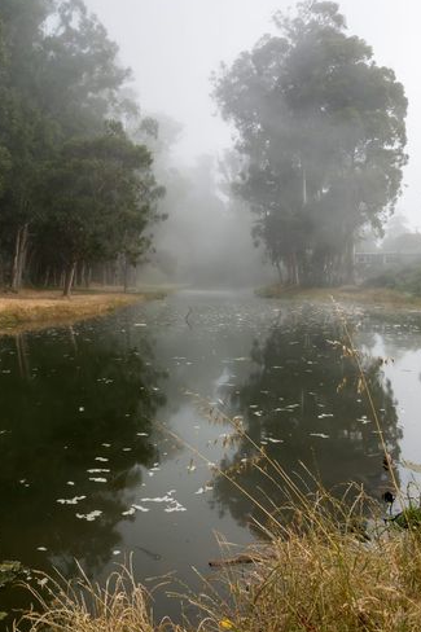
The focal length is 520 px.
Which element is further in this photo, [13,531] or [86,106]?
[86,106]

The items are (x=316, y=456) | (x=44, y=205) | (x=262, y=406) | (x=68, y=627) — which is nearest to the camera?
(x=68, y=627)

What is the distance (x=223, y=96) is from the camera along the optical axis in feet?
177

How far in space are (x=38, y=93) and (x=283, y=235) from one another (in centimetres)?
2470

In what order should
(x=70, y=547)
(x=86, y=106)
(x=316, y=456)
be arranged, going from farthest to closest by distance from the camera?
(x=86, y=106)
(x=316, y=456)
(x=70, y=547)

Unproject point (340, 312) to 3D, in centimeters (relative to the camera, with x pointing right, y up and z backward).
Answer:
(138, 4, -568)

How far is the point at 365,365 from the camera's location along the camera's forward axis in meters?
14.6

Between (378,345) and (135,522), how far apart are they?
1502cm

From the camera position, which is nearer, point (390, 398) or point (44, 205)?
point (390, 398)

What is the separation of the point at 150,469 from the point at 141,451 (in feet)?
2.47

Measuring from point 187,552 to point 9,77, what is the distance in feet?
128

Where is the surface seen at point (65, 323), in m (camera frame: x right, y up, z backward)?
(-7.67, -0.37, -26.73)

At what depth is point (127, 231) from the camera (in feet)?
132

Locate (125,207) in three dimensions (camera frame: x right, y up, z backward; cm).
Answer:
(-614, 772, -3651)

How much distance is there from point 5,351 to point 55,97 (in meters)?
31.6

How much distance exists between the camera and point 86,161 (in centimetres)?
3383

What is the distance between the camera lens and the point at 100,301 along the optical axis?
3724cm

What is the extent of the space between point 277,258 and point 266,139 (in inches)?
473

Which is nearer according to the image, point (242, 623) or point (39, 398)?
point (242, 623)

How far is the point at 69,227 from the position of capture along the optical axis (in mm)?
35168

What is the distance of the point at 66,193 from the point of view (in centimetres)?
3446

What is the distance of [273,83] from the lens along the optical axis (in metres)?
51.7

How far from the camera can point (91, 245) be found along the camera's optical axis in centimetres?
3601
